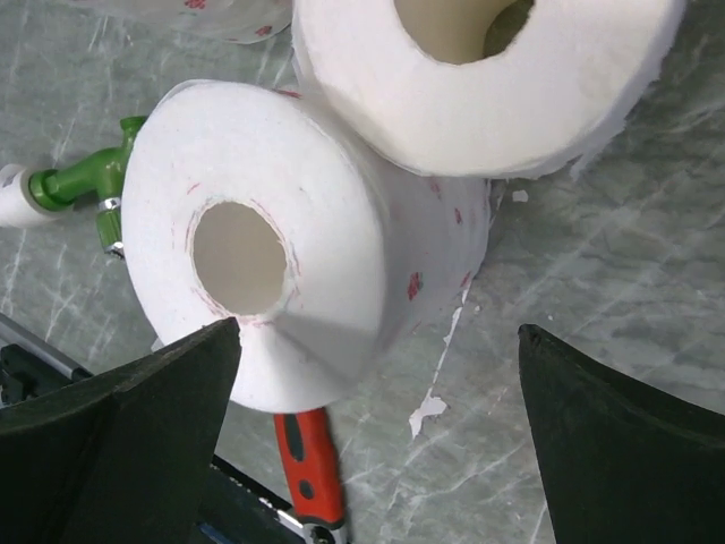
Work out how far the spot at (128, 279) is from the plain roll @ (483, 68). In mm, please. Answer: 326 millimeters
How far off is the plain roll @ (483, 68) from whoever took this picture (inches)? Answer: 5.0 inches
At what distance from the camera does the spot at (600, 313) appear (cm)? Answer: 22.2 centimeters
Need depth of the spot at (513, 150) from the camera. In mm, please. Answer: 127 millimeters
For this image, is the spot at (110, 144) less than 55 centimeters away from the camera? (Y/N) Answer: Y
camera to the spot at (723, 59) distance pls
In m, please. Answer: 0.179 meters
